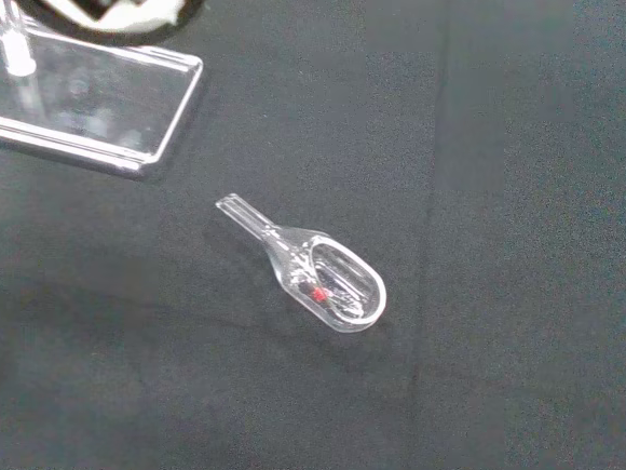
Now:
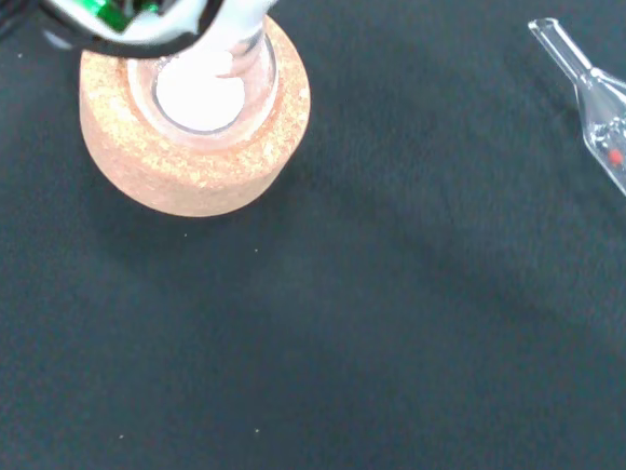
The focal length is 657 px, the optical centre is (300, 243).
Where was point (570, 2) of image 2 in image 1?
[271, 174]
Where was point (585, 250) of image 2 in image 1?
[292, 387]
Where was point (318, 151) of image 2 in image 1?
[4, 363]
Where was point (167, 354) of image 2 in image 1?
out of view
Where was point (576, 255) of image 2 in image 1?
[283, 395]
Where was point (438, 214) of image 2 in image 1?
[131, 391]
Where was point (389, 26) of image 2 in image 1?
[85, 237]
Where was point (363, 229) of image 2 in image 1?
[46, 425]
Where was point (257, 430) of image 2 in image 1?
out of view
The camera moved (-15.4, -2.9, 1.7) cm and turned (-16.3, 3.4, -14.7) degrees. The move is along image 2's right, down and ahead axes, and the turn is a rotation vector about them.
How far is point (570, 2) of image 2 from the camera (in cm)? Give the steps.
Match in image 1: (271, 174)
Lens distortion: small
Without the rotation = (271, 174) rotated by (16.3, -3.4, 14.7) degrees = (274, -36)
Parallax in x = 274 − 570 = -296 px
Pixels from centre = 274 − 300 = -26 px
Depth = (focal length × move right − pixels from centre × move ahead) / parallax = (657 × (-15.4) − (-26) × 1.7) / (-296) = (-10117.8 − (-44.2)) / (-296) = -10073.6 / (-296) = 34.0 cm
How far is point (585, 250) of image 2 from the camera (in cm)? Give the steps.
Match in image 1: (292, 387)
Lens distortion: small
Without the rotation = (292, 387) rotated by (16.3, -3.4, 14.7) degrees = (242, 188)
Parallax in x = 242 − 585 = -343 px
Pixels from centre = 242 − 300 = -58 px
Depth = (focal length × move right − pixels from centre × move ahead) / parallax = (657 × (-15.4) − (-58) × 1.7) / (-343) = (-10117.8 − (-98.6)) / (-343) = -10019.2 / (-343) = 29.2 cm
